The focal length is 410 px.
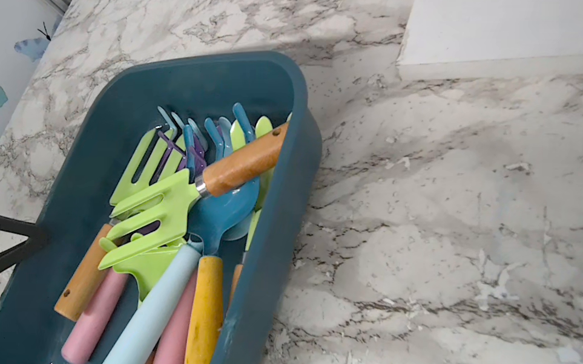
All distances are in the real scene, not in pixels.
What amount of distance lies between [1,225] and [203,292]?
0.182 meters

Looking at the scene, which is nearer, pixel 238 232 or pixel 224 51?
pixel 238 232

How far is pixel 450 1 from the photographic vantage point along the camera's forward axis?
308 millimetres

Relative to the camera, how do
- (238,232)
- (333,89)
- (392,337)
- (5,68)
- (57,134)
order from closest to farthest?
(392,337), (238,232), (333,89), (57,134), (5,68)

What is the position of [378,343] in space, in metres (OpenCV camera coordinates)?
(0.048, 0.088, 0.251)

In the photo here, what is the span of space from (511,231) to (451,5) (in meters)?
0.151

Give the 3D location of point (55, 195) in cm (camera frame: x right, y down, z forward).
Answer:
(-22.1, 1.1, 34.6)

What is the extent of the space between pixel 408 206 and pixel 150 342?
0.619 ft

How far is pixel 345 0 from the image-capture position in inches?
14.94

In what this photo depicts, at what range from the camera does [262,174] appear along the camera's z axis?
300 millimetres

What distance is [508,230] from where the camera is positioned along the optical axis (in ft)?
0.816

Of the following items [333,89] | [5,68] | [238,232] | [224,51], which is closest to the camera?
[238,232]

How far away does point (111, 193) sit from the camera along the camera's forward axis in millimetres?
390

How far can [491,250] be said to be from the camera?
248 millimetres

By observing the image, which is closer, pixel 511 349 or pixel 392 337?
pixel 511 349

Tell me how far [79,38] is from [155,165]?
0.415 meters

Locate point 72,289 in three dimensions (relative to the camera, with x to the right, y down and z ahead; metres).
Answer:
(-0.181, 0.083, 0.308)

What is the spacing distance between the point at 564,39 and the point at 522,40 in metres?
0.019

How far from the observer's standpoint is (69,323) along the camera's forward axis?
1.173 feet

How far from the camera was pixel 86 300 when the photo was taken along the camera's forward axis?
31.2 centimetres

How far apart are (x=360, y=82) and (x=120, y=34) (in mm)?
405

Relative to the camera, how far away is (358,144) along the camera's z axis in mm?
312

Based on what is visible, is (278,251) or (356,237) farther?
(356,237)
